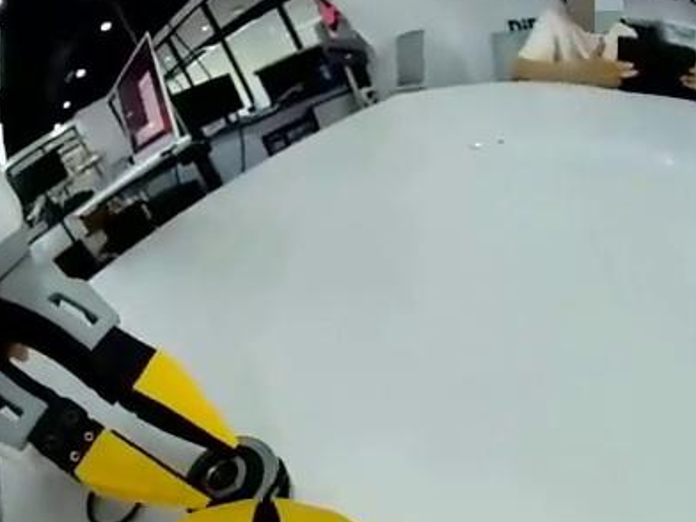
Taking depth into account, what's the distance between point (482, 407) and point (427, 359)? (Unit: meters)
0.039 m.
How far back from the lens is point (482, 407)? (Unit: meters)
0.140 m.
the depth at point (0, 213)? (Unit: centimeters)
8.3 cm.
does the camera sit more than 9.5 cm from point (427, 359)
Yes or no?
Yes.
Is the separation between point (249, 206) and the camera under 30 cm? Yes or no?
No.
